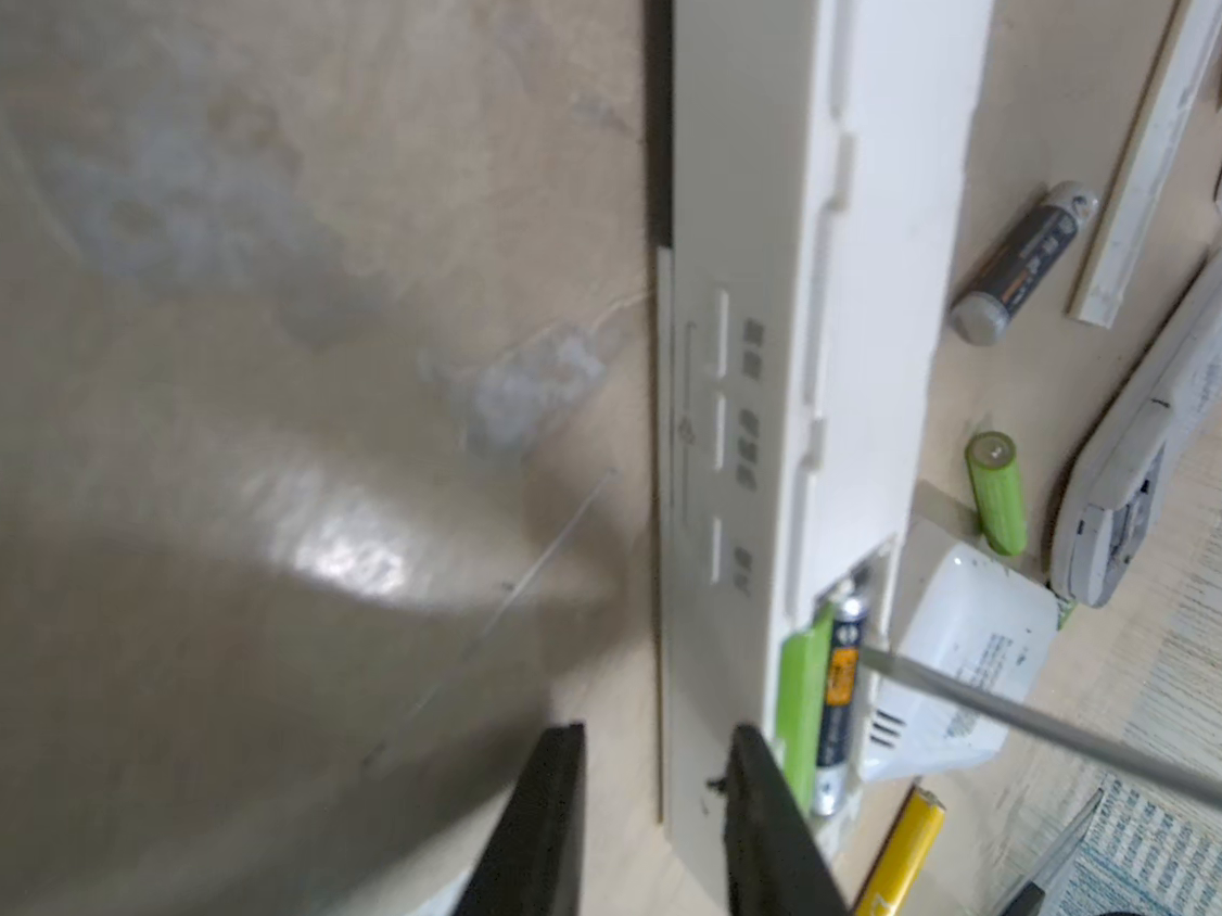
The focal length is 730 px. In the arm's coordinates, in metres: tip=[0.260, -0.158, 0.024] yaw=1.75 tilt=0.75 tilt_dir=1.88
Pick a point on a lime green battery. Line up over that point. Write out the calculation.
Lime green battery: pixel (803, 702)
Going straight down, the gripper lands at: (587, 713)
Gap right in the picture ≈ 0.016 m
Gap up in the picture ≈ 0.008 m
Picture right, in the arm's axes = (cos(yaw), sin(yaw)) = (cos(1.75), sin(1.75)) = (-0.178, 0.984)
Picture up, in the arm's axes = (-sin(yaw), cos(yaw)) = (-0.984, -0.178)
Move = gap right · picture right + gap up · picture up = 0.016 · (-0.178, 0.984) + 0.008 · (-0.984, -0.178) = (-0.011, 0.014) m
Goal = tip + move = (0.260, -0.158) + (-0.011, 0.014) = (0.249, -0.144) m
Distance to move = √((-0.011)² + 0.014²) = 0.018 m
Already lined up (within 0.02 m)? 0.018 < 0.02, so yes
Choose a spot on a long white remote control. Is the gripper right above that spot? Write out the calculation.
Long white remote control: pixel (825, 195)
Going straight down, the gripper lands at: (587, 713)
Gap right in the picture ≈ 0.013 m
Gap up in the picture ≈ 0.070 m
Picture right, in the arm's axes = (cos(yaw), sin(yaw)) = (cos(1.75), sin(1.75)) = (-0.178, 0.984)
Picture up, in the arm's axes = (-sin(yaw), cos(yaw)) = (-0.984, -0.178)
Move = gap right · picture right + gap up · picture up = 0.013 · (-0.178, 0.984) + 0.070 · (-0.984, -0.178) = (-0.071, 0.000) m
Goal = tip + move = (0.260, -0.158) + (-0.071, 0.000) = (0.189, -0.158) m
Distance to move = √((-0.071)² + 0.000²) = 0.071 m
Lined up (within 0.02 m)? 0.071 ≥ 0.02, so no
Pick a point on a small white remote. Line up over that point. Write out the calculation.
Small white remote: pixel (1122, 487)
Going straight down, the gripper lands at: (587, 713)
Gap right in the picture ≈ 0.188 m
Gap up in the picture ≈ -0.035 m (measured in the arm's xy plane; from this camera angle, the point appears above the landing spot)
Picture right, in the arm's axes = (cos(yaw), sin(yaw)) = (cos(1.75), sin(1.75)) = (-0.178, 0.984)
Picture up, in the arm's axes = (-sin(yaw), cos(yaw)) = (-0.984, -0.178)
Move = gap right · picture right + gap up · picture up = 0.188 · (-0.178, 0.984) + (-0.035) · (-0.984, -0.178) = (0.001, 0.191) m
Goal = tip + move = (0.260, -0.158) + (0.001, 0.191) = (0.261, 0.033) m
Distance to move = √(0.001² + 0.191²) = 0.191 m
Already lined up (within 0.02 m)? 0.191 ≥ 0.02, so no
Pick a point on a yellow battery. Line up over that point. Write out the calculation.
Yellow battery: pixel (901, 868)
Going straight down, the gripper lands at: (587, 713)
Gap right in the picture ≈ 0.111 m
Gap up in the picture ≈ -0.134 m
Picture right, in the arm's axes = (cos(yaw), sin(yaw)) = (cos(1.75), sin(1.75)) = (-0.178, 0.984)
Picture up, in the arm's axes = (-sin(yaw), cos(yaw)) = (-0.984, -0.178)
Move = gap right · picture right + gap up · picture up = 0.111 · (-0.178, 0.984) + (-0.134) · (-0.984, -0.178) = (0.112, 0.133) m
Goal = tip + move = (0.260, -0.158) + (0.112, 0.133) = (0.372, -0.025) m
Distance to move = √(0.112² + 0.133²) = 0.174 m
Already lined up (within 0.02 m)? 0.174 ≥ 0.02, so no
